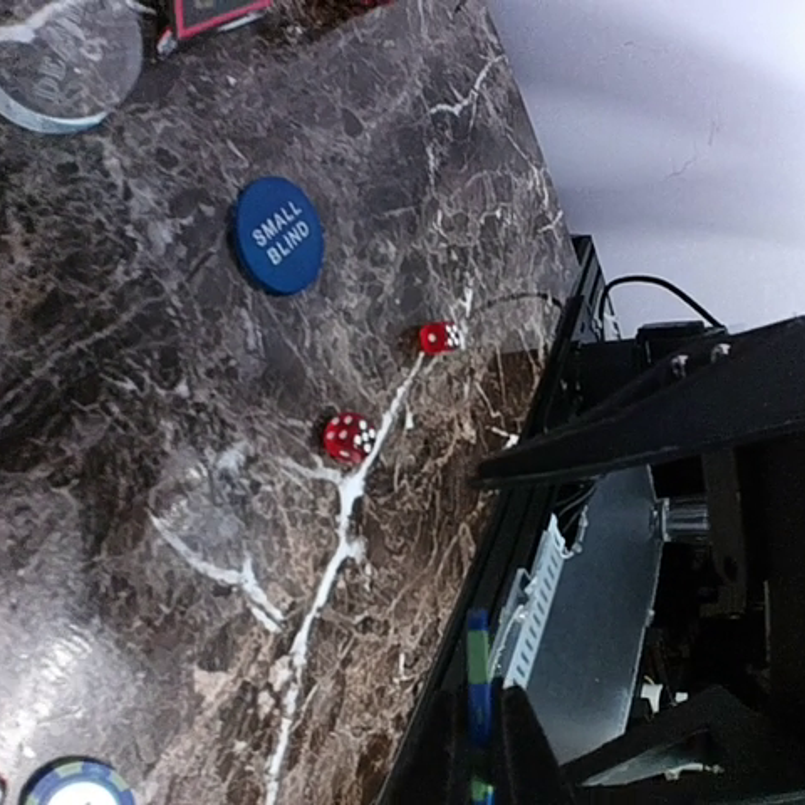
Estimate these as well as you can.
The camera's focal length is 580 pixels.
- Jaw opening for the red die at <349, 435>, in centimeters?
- 2.1cm
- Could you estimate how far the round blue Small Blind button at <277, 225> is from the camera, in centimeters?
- 21.1cm
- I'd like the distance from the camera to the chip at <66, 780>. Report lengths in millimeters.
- 112mm
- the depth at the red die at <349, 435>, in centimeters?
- 22.9cm
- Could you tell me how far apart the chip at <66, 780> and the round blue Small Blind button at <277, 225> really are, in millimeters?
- 208mm
